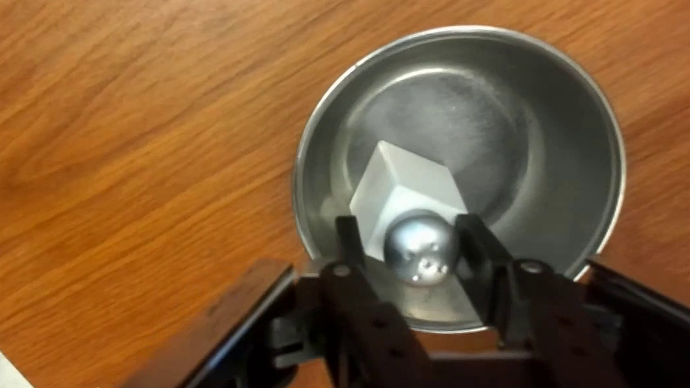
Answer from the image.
Could you check if the metal bowl at (567, 151) is closer to the camera than 0.3 m? Answer yes or no.
Answer:
yes
Point (555, 323) — depth?
Answer:
The camera is separated from point (555, 323) by 0.096 m.
How far off is the metal-capped salt shaker at (409, 205) from whoever took this picture?
Answer:
The metal-capped salt shaker at (409, 205) is at a depth of 0.169 m.
How far does point (314, 367) lie from the point of view of this shot?
Answer:
Measured from the camera, point (314, 367) is 0.122 m away.
For my depth test, please say which of point (173, 144) and point (381, 208) is the farther object.
Answer:
In this photo, of point (173, 144) and point (381, 208), the more distant one is point (173, 144).
What's the depth of point (29, 299) in this frame?
Answer:
In this image, the depth of point (29, 299) is roughly 0.256 m.
please estimate depth for point (311, 208)
Answer:
In this image, the depth of point (311, 208) is roughly 0.197 m.
